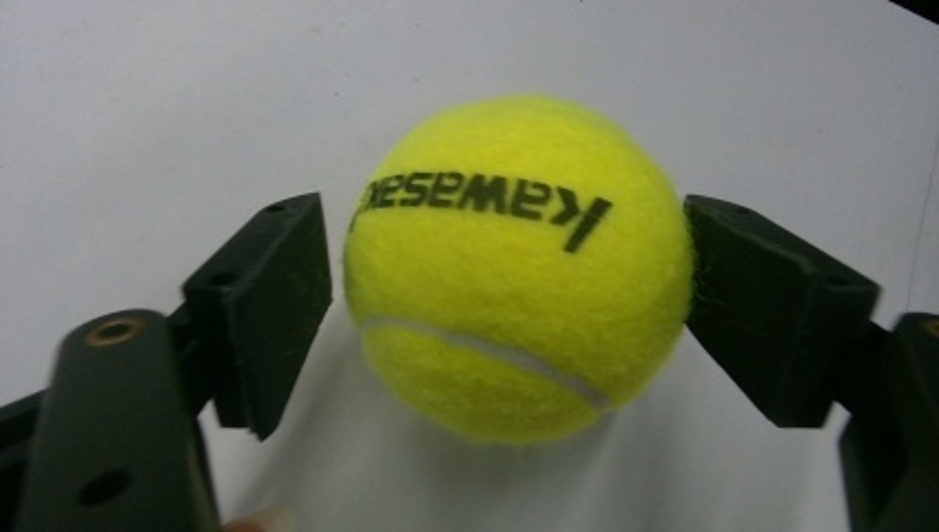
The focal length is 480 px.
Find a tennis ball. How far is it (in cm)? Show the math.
Location: (517, 267)
Opposite edges: (396, 148), (639, 391)
Apparent size = √((639 - 396)² + (391 - 148)²) = 344 px
True size ≈ 5.2 cm
Depth = focal length · true size / apparent size = 480 · 5.2 / 344 = 7.3 cm
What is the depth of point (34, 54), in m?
0.141
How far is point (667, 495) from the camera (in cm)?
11.6
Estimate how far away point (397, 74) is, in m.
0.161
